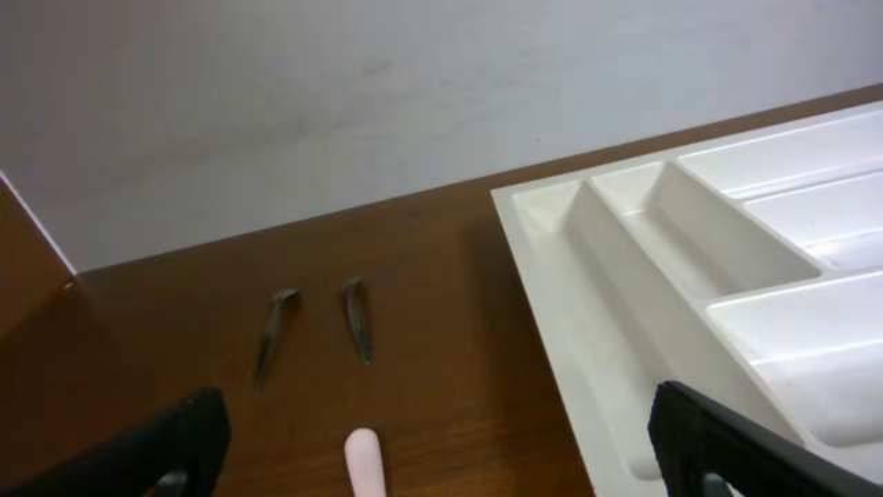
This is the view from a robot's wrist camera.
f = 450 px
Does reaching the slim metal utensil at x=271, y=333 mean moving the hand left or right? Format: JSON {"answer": "left"}
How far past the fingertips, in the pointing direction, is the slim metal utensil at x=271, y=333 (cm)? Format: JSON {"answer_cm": 27.1}
